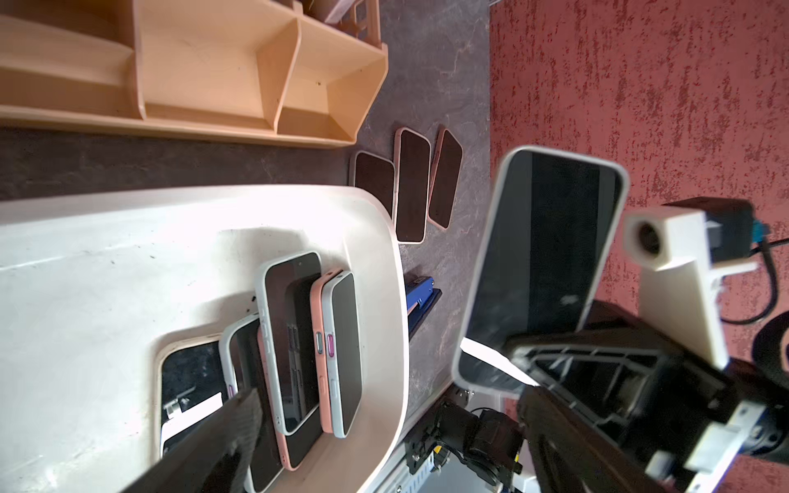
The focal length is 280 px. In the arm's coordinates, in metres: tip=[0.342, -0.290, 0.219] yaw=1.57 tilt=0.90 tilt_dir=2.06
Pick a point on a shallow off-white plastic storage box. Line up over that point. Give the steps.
Shallow off-white plastic storage box: at (127, 271)
Where the gripper would land: (209, 294)
Offset right in the picture ≈ -0.049 m
Offset up in the picture ≈ 0.025 m
Picture right, in the arm's axes = (cos(yaw), sin(yaw)) = (cos(1.57), sin(1.57)) = (0.001, 1.000)
Picture up, in the arm's axes = (-sin(yaw), cos(yaw)) = (-1.000, 0.001)
Move = offset right · picture right + offset up · picture up = -0.049 · (0.001, 1.000) + 0.025 · (-1.000, 0.001) = (-0.025, -0.049) m
Goal = tip + move = (0.342, -0.290) + (-0.025, -0.049) = (0.317, -0.339) m
Distance to move = √((-0.025)² + (-0.049)²) = 0.055 m
Lined up to begin with (within 0.02 m)? 0.055 ≥ 0.02, so no
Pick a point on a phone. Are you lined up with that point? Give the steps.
Phone: at (412, 146)
Where the gripper would land: (209, 294)
Offset right in the picture ≈ 0.261 m
Offset up in the picture ≈ 0.155 m
Picture right, in the arm's axes = (cos(yaw), sin(yaw)) = (cos(1.57), sin(1.57)) = (0.001, 1.000)
Picture up, in the arm's axes = (-sin(yaw), cos(yaw)) = (-1.000, 0.001)
Move = offset right · picture right + offset up · picture up = 0.261 · (0.001, 1.000) + 0.155 · (-1.000, 0.001) = (-0.155, 0.261) m
Goal = tip + move = (0.342, -0.290) + (-0.155, 0.261) = (0.187, -0.029) m
Distance to move = √((-0.155)² + 0.261²) = 0.304 m
Lined up (within 0.02 m)? 0.304 ≥ 0.02, so no
